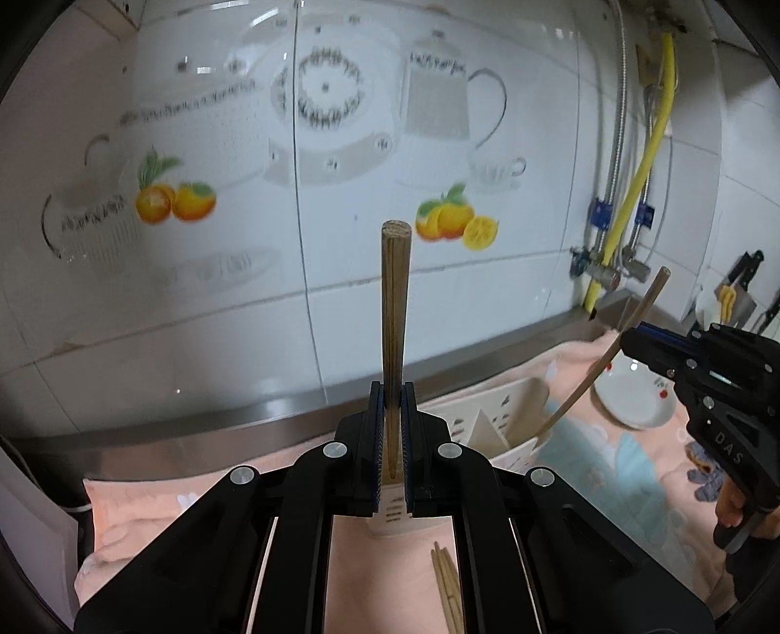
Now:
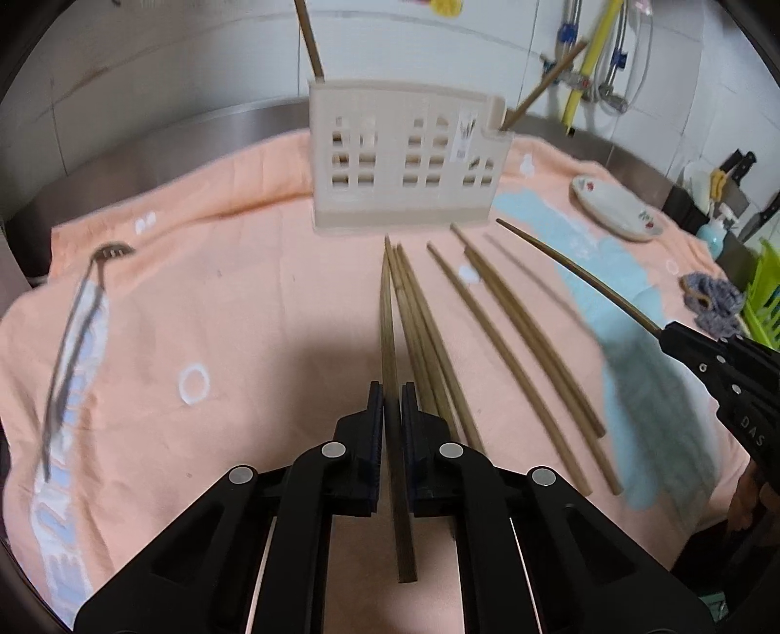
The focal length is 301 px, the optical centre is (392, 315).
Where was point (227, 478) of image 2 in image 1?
on the gripper
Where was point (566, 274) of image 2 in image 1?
hidden
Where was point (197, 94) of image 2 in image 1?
[208, 391]
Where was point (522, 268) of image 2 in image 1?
hidden
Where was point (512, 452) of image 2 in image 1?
out of view
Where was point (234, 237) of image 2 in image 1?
hidden
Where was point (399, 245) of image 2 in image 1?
[446, 545]
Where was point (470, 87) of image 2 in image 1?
[500, 320]
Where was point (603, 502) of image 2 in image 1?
out of view
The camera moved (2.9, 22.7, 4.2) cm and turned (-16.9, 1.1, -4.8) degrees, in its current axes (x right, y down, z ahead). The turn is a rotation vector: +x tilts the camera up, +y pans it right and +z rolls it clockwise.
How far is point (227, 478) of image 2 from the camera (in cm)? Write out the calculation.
Match in image 1: it moves with the camera, so can't triangulate
Estimated depth ~ 6.3 cm
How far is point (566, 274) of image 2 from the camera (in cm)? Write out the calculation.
Match in image 1: hidden, so can't triangulate
Estimated depth ~ 27.0 cm
